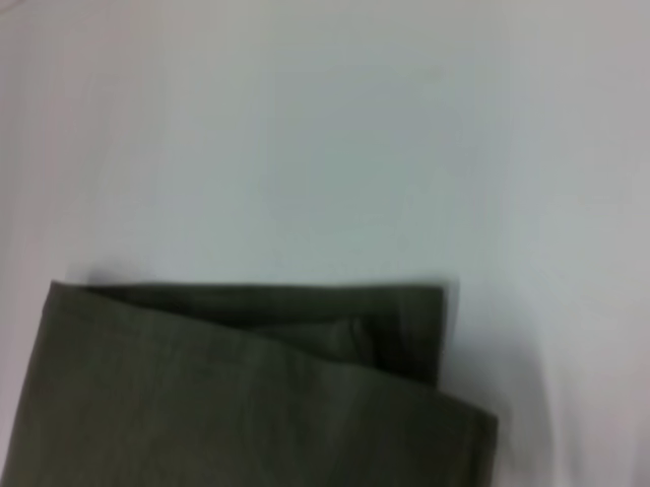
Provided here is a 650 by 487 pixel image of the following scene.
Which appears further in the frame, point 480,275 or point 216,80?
point 216,80

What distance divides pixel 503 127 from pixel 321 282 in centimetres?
10.0

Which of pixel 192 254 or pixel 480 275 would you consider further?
pixel 192 254

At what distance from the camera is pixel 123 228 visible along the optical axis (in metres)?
0.350

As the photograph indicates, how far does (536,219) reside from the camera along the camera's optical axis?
0.225 meters

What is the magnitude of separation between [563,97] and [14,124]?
369 millimetres

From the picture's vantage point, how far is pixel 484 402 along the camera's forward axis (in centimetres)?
22.2

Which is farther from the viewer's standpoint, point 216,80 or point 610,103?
point 216,80

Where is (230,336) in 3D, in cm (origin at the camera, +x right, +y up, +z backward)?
(-4.5, -4.0, -27.2)

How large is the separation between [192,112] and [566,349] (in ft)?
0.745

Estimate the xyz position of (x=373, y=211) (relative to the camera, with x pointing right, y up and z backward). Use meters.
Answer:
(0.018, 0.015, -0.263)

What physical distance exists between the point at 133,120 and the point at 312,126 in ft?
0.427

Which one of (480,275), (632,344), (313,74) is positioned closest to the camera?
(632,344)

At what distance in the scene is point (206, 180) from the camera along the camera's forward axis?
1.055 feet

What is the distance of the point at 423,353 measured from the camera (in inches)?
9.26

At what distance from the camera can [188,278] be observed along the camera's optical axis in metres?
0.316

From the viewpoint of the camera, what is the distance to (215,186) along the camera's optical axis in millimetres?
317

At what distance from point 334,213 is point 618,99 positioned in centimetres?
12.0

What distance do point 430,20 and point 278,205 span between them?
4.17 inches

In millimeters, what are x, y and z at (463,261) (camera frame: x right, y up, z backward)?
(51, -6, -237)

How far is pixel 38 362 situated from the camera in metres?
0.342

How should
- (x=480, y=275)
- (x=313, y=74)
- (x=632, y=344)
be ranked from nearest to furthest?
(x=632, y=344)
(x=480, y=275)
(x=313, y=74)

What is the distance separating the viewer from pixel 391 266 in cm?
25.3
